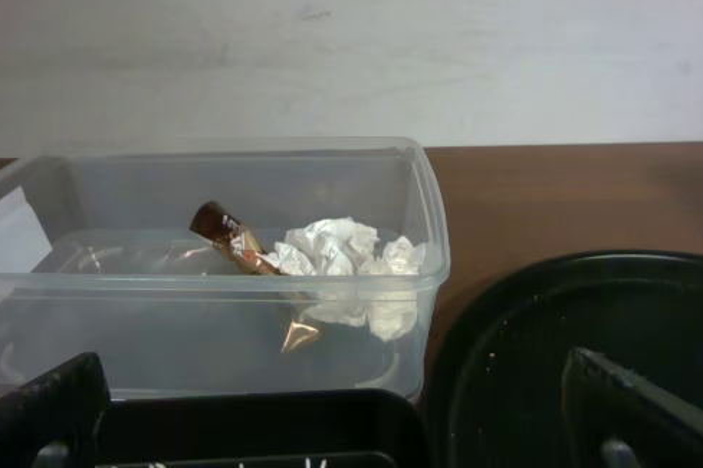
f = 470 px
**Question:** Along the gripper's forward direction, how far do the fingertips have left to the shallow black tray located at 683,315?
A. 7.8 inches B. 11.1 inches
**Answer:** A

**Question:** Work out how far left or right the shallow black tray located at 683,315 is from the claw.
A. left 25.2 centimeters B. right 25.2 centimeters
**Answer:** B

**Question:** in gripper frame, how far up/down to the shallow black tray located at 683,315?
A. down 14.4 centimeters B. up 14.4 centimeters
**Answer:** A

